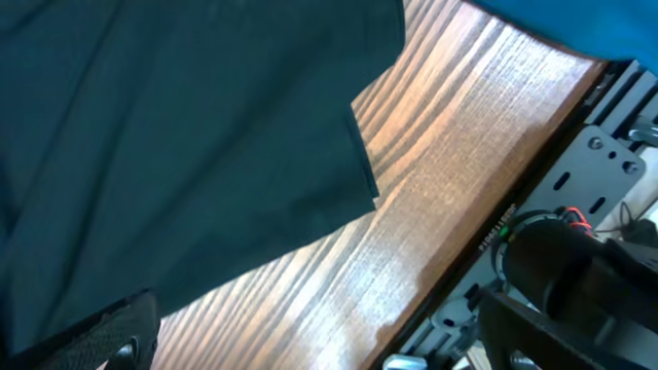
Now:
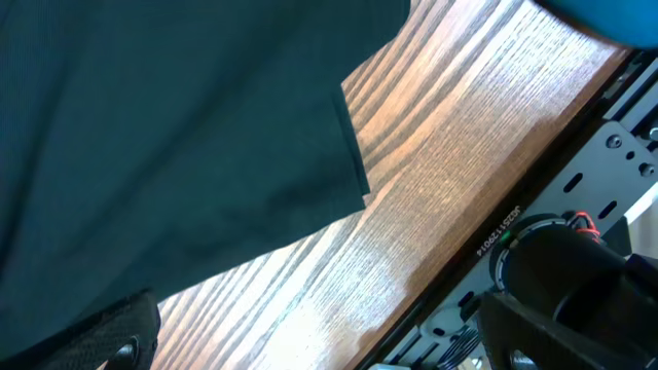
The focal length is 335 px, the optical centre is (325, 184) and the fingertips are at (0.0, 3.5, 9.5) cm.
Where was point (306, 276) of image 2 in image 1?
[326, 274]
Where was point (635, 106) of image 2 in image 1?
[613, 111]
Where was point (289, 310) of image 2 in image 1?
[312, 306]
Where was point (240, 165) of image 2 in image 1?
[266, 177]
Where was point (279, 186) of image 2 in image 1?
[299, 193]
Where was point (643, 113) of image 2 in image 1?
[621, 117]
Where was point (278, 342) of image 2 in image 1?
[302, 336]
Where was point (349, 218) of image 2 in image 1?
[362, 220]
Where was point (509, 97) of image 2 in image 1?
[499, 108]
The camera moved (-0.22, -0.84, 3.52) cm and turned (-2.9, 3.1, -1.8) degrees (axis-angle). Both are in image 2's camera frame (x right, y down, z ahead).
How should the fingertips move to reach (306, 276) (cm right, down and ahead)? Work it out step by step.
In image 1: (326, 274)
Lens distortion: small
Without the rotation = (326, 274) rotated by (2.9, -3.1, 1.8) degrees = (305, 256)
Shift in y = 256 - 276 = -20 px
Pixels from centre = 256 - 184 = 72 px
Depth = (focal length * move down - pixels from centre * move ahead) / shift = (335 * (-0.84) - 72 * 3.52) / (-20) = (-281.4 - 253.44) / (-20) = -534.84 / (-20) = 26.7 cm
Right of the camera = (x - centre x) * depth / focal length = (306 - 325) * 26.7 / 335 = -1.5 cm
Down from the camera = (y - centre y) * depth / focal length = (276 - 184) * 26.7 / 335 = 7.3 cm
From the fingertips = (right, down, depth) - fingertips = (-1.5, 7.3, 26.7) - (0.0, 3.5, 9.5) = (-1.5, 3.8, 17.2) cm
Between the fingers? no
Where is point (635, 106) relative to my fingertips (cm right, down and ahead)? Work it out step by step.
In image 1: (613, 111)
Lens distortion: small
Without the rotation = (613, 111) rotated by (2.9, -3.1, 1.8) degrees = (588, 105)
Shift in x = 588 - 635 = -47 px
Pixels from centre = 588 - 325 = 263 px
Depth = (focal length * move right - pixels from centre * move ahead) / shift = (335 * (-0.22) - 263 * 3.52) / (-47) = (-73.7 - 925.76) / (-47) = -999.46 / (-47) = 21.3 cm
Right of the camera ~ 20.0 cm
Down from the camera ~ -5.0 cm
From the fingertips = (right, down, depth) - fingertips = (20.0, -5.0, 21.3) - (0.0, 3.5, 9.5) = (20.0, -8.5, 11.8) cm
Between the fingers? no
